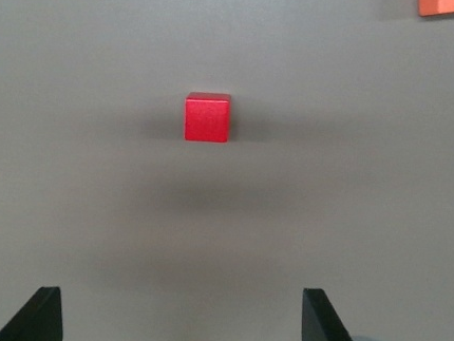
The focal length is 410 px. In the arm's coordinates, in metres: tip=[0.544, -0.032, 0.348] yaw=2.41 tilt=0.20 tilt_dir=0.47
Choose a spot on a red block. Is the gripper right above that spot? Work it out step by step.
Red block: at (207, 109)
Where the gripper would land: (219, 124)
Gap right in the image: about -0.013 m
Gap up in the image: about 0.017 m
Image right, in the arm's axes = (cos(yaw), sin(yaw)) = (cos(2.41), sin(2.41)) = (-0.744, 0.668)
Image up, in the arm's axes = (-sin(yaw), cos(yaw)) = (-0.668, -0.744)
Move = gap right * image right + gap up * image up = -0.013 * (-0.744, 0.668) + 0.017 * (-0.668, -0.744) = (-0.002, -0.021) m
New position = tip + move = (0.544, -0.032) + (-0.002, -0.021) = (0.542, -0.053) m
Length of the move = sqrt((-0.002)^2 + (-0.021)^2) = 0.021 m
Lined up (within 0.02 m)? 0.021 >= 0.02, so no
